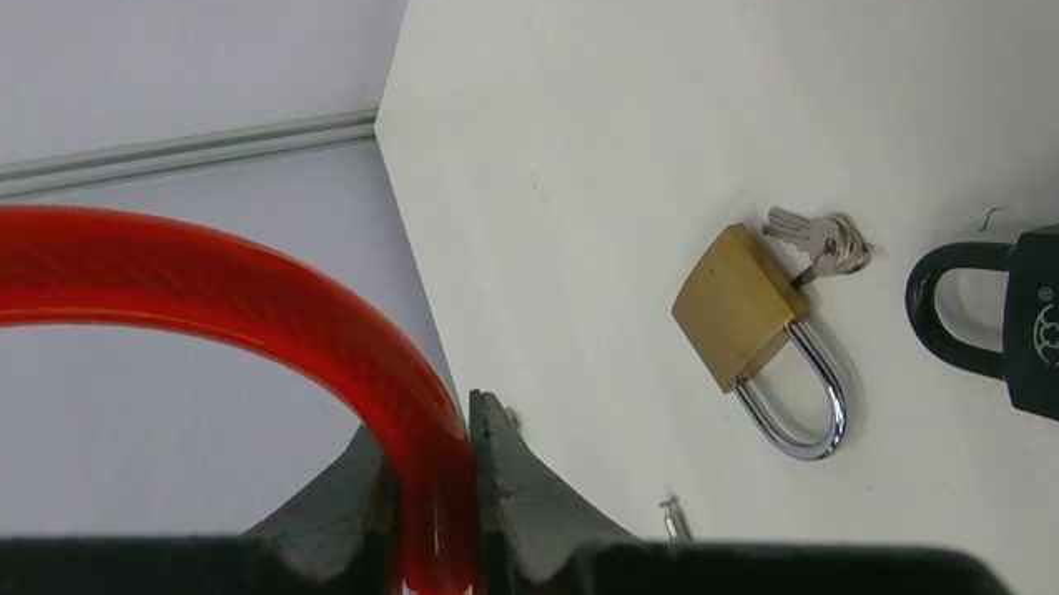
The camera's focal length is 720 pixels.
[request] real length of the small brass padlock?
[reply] 9.7 centimeters
